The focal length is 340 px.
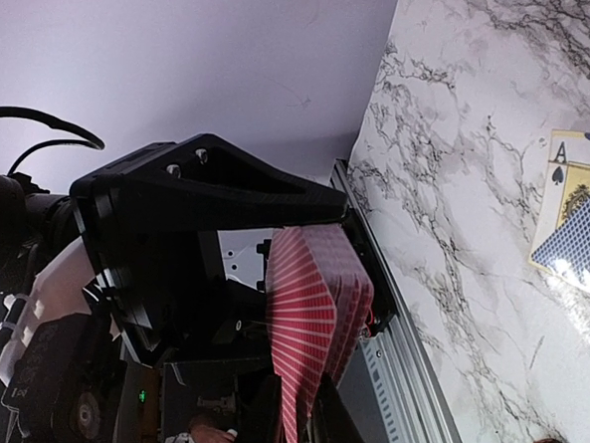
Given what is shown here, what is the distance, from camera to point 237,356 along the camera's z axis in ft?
0.47

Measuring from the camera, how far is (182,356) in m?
0.14

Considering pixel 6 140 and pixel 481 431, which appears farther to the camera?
pixel 6 140

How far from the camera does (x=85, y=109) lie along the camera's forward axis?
0.49m

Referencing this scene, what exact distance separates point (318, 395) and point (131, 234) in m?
0.09

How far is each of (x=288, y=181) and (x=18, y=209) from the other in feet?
0.45

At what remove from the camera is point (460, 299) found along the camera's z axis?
0.939 ft

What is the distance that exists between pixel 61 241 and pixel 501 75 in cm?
33.3

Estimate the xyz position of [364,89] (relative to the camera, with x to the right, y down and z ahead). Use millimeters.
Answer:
(115, -216, 527)

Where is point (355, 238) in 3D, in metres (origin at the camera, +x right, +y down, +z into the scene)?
(0.090, 0.025, 0.503)

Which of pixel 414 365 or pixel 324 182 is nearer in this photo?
pixel 414 365

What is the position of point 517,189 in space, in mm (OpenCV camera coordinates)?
(171, -24, 225)

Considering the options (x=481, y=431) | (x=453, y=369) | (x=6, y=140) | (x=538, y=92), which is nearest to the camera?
(x=538, y=92)

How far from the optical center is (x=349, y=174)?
0.56m

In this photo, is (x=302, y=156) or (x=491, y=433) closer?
(x=491, y=433)

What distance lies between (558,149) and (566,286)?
3.52 inches

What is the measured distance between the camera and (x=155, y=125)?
0.54 metres

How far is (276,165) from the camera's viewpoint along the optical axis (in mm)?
625

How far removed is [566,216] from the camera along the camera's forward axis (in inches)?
6.43

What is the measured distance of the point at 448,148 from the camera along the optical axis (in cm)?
31.2

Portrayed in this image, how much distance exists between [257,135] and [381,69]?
0.24 meters

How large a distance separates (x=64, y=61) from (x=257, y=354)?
1.780 ft

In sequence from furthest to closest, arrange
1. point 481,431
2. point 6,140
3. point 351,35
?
point 6,140
point 351,35
point 481,431
